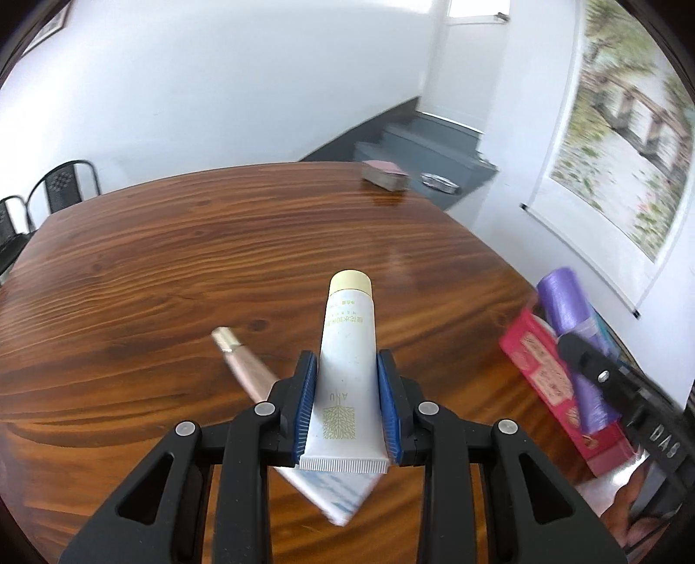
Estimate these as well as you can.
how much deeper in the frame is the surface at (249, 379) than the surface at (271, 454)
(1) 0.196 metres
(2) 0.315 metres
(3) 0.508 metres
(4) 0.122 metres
4
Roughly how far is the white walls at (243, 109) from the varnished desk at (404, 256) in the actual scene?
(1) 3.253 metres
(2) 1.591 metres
2
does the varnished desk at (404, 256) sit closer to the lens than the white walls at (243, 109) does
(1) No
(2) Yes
2
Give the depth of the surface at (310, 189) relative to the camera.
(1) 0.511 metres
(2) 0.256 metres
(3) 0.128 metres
1
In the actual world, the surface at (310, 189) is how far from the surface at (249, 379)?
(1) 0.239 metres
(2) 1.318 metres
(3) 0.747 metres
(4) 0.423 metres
4
